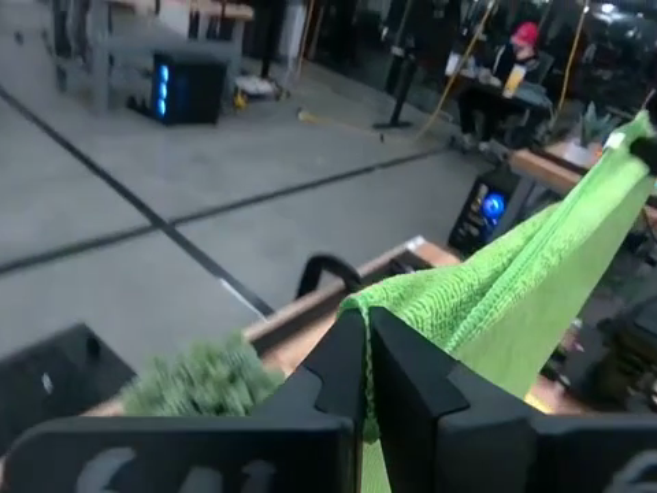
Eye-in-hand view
**Question:** Find the distance between point (x=30, y=133) and the camera. Reply in plain English.
**Answer:** Its depth is about 2.70 m.

**Question:** What distance is point (x=175, y=166) from the camera at? Reply in plain English.
**Answer:** Roughly 2.83 m from the viewpoint.

**Question:** Is point (x=237, y=243) set back farther from the camera than point (x=452, y=195)? True or false?
**Answer:** false

**Question:** Looking at this photo, what's the depth of point (x=300, y=184)? Reply in plain English.
**Answer:** Point (x=300, y=184) sits about 3.08 m away.

**Question:** How far from the camera would you say point (x=160, y=134) is? Reply in plain English.
**Answer:** Roughly 3.18 m from the viewpoint.

**Question:** Depth of point (x=177, y=71) from the viewer? Reply in plain English.
**Answer:** Roughly 3.20 m.

